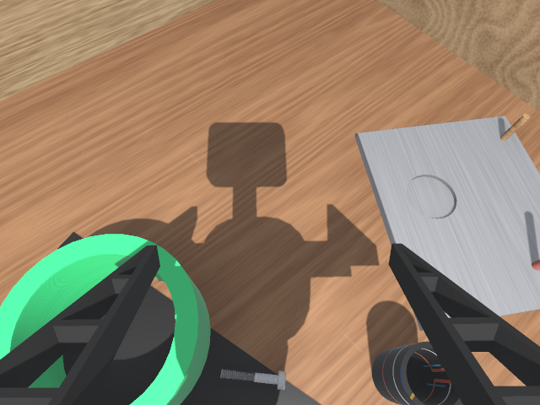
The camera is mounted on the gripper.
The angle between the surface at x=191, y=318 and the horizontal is 0 degrees.
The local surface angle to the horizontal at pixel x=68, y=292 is 90 degrees.
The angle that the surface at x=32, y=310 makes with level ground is 90 degrees.
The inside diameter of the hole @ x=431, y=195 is 0.036 m.
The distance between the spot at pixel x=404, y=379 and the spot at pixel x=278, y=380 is 0.070 m.
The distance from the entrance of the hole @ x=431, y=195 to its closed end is 0.003 m.
